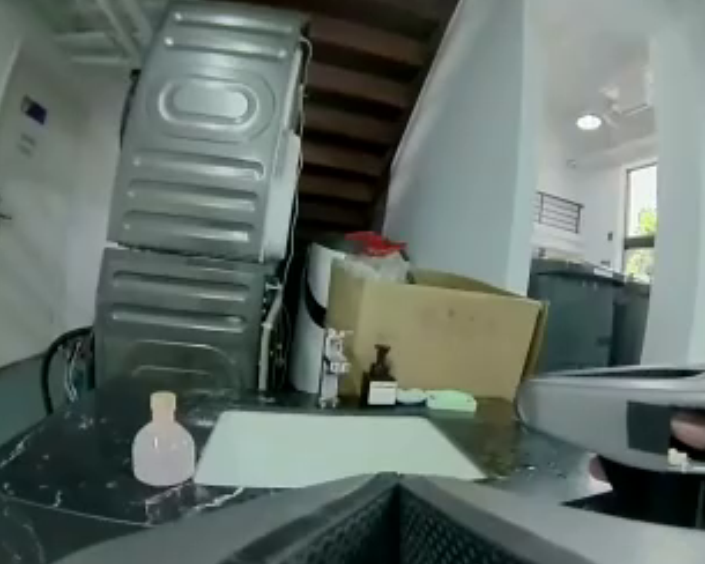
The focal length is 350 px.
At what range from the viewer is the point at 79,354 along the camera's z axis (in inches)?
57.35

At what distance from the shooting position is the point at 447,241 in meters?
1.626

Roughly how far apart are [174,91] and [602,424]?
1.246m

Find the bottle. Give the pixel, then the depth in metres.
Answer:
(162, 444), 0.376 metres

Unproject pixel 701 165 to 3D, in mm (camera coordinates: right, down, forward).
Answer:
(1461, -537, 1035)

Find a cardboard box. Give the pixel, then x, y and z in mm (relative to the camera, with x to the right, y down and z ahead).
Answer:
(438, 331), at (210, 123, 837)

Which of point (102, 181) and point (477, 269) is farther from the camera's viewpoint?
point (102, 181)

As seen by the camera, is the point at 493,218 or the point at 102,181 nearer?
the point at 493,218

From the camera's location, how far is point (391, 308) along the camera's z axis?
821 mm

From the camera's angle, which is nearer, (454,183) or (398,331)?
(398,331)

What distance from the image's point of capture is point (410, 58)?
174.8cm

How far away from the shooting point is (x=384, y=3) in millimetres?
1501

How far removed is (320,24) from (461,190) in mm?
1170

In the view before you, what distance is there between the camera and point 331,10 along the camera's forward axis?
1612 mm

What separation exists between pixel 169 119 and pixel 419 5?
1.377 meters

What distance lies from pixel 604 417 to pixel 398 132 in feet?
7.625

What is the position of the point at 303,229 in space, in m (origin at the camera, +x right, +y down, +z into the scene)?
(-0.390, -0.416, 2.800)

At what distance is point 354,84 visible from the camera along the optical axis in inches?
75.61

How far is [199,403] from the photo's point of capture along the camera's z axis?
0.658 meters
